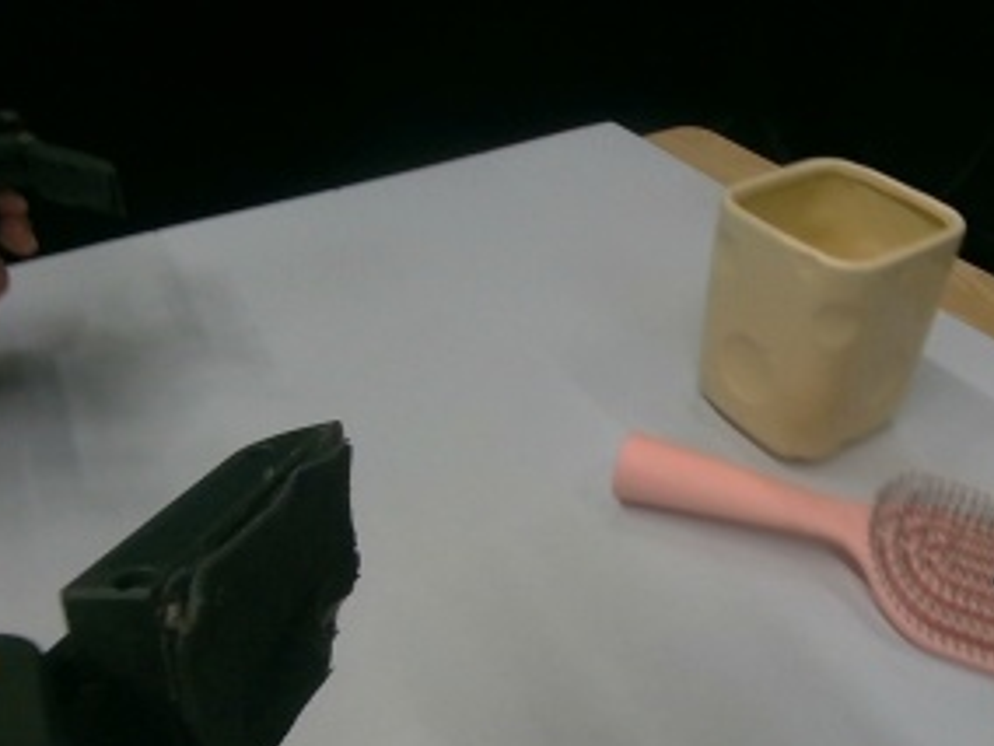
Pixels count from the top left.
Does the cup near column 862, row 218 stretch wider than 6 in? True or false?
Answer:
false
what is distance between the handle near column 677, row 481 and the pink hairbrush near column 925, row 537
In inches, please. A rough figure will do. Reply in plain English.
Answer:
The handle near column 677, row 481 and the pink hairbrush near column 925, row 537 sit about 4 in from each other.
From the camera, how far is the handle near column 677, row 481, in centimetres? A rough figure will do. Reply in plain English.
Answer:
The handle near column 677, row 481 has a depth from the camera of 31 cm.
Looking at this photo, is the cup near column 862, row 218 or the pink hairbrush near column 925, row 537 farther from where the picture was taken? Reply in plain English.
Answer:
Seen from the camera, of the cup near column 862, row 218 and the pink hairbrush near column 925, row 537 the further one is the cup.
